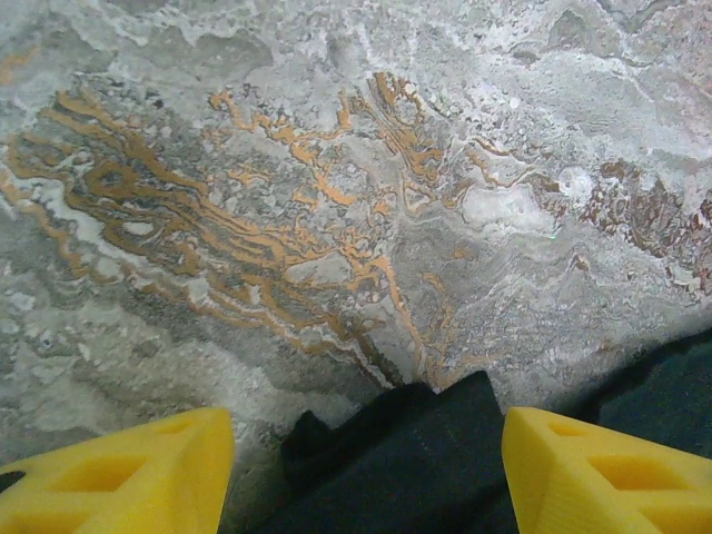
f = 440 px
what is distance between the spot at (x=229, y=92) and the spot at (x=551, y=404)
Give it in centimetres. 14.5 centimetres
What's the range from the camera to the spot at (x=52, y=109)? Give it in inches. 3.1 inches
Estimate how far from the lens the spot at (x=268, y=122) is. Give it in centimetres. 9.6 centimetres
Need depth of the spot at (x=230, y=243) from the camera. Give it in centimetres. 9.6 centimetres
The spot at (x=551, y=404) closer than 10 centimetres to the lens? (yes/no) no
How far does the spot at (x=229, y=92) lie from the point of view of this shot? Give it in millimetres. 91 millimetres
